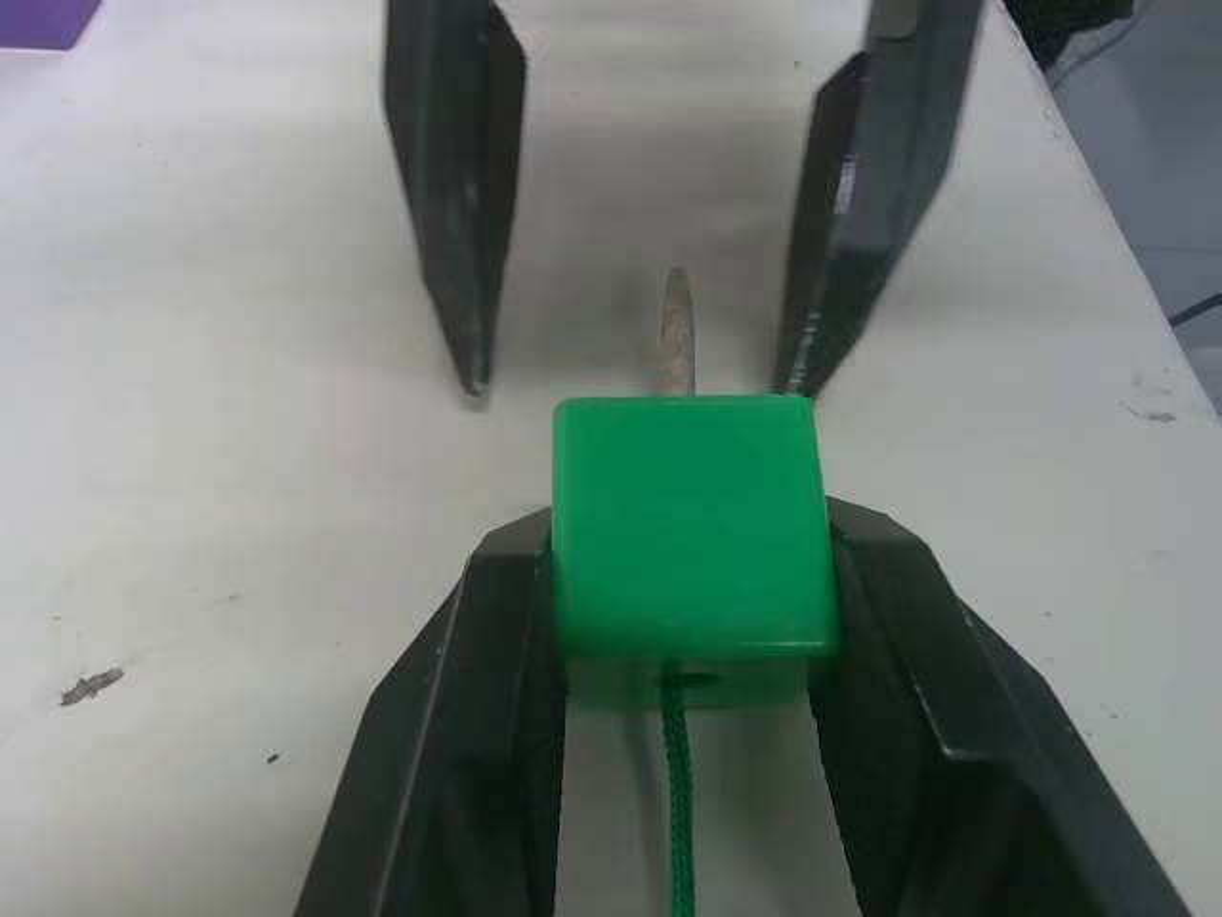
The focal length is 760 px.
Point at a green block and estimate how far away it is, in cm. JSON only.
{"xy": [690, 511], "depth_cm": 7.6}
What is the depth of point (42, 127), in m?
0.144
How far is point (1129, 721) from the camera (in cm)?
9.2
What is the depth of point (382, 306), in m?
0.122
